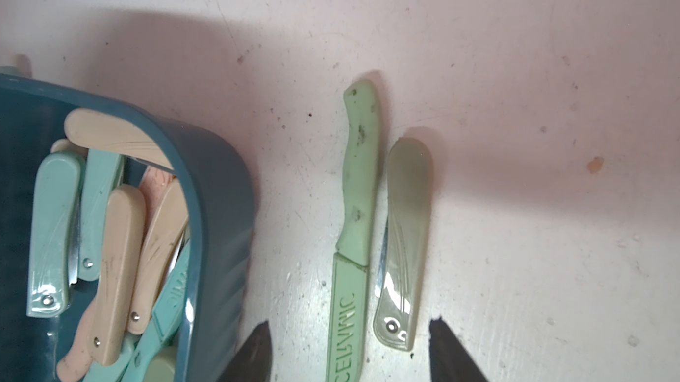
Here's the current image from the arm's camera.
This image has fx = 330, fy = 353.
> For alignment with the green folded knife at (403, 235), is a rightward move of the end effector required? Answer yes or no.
Yes
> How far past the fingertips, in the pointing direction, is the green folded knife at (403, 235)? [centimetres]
6.7
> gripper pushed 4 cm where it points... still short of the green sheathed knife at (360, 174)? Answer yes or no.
Yes
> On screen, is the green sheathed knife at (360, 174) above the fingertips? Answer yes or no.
Yes
